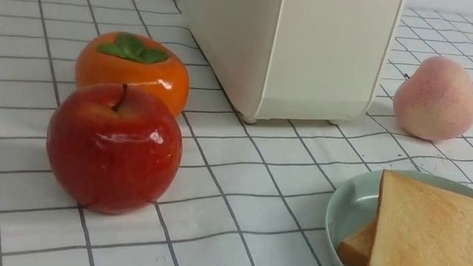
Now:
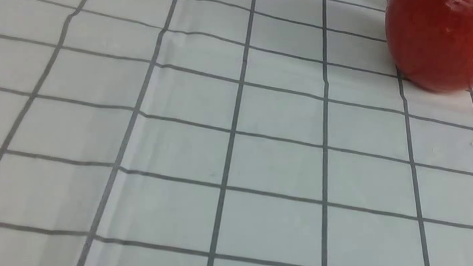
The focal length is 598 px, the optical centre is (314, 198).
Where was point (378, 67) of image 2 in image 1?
[57, 202]
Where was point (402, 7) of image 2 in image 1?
[58, 151]
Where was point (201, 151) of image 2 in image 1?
out of view
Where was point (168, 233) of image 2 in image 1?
out of view
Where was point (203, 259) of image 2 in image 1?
out of view
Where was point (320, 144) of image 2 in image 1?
out of view
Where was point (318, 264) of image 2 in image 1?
out of view
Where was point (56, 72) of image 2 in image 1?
out of view
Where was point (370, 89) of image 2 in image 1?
[49, 229]
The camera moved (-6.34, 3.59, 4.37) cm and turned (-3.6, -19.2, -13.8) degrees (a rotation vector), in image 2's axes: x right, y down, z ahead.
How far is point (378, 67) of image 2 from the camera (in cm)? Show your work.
Match in image 1: (57, 202)
Lens distortion: small
Without the rotation = (57, 202) rotated by (3.6, 19.2, 13.8) degrees = (280, 132)
Shift in x = 280 − 378 = -98 px
Pixels from centre = 280 − 314 = -34 px
Depth = (focal length × move right − pixels from centre × move ahead) / shift = (598 × (-6.34) − (-34) × 4.37) / (-98) = (-3791.32 − (-148.58)) / (-98) = -3642.74 / (-98) = 37.2 cm
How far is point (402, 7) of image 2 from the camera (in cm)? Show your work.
Match in image 1: (58, 151)
Lens distortion: small
Without the rotation = (58, 151) rotated by (3.6, 19.2, 13.8) degrees = (291, 85)
Shift in x = 291 − 402 = -111 px
Pixels from centre = 291 − 314 = -23 px
Depth = (focal length × move right − pixels from centre × move ahead) / shift = (598 × (-6.34) − (-23) × 4.37) / (-111) = (-3791.32 − (-100.51)) / (-111) = -3690.81 / (-111) = 33.3 cm
